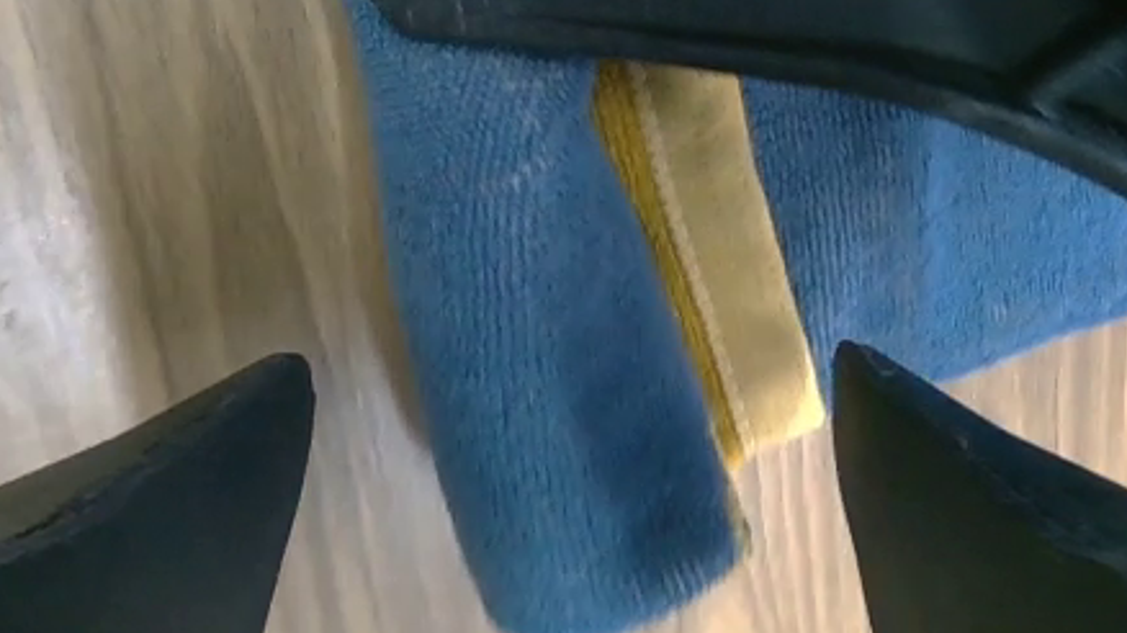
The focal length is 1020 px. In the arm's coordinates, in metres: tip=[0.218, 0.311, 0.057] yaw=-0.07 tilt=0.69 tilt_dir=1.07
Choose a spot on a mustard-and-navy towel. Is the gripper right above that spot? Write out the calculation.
Mustard-and-navy towel: at (497, 209)
Spot straight below the gripper: (568, 373)
Error right in the image ≈ -0.010 m
Error up in the image ≈ 0.025 m
Image right, in the arm's axes = (cos(yaw), sin(yaw)) = (cos(-0.07), sin(-0.07)) = (0.998, -0.070)
Image up, in the arm's axes = (-sin(yaw), cos(yaw)) = (0.070, 0.998)
Move = error right · image right + error up · image up = -0.010 · (0.998, -0.070) + 0.025 · (0.070, 0.998) = (-0.008, 0.026) m
Target = tip + move = (0.218, 0.311) + (-0.008, 0.026) = (0.210, 0.337) m
Distance to move = √((-0.008)² + 0.026²) = 0.027 m
Lined up (within 0.02 m)? 0.027 ≥ 0.02, so no
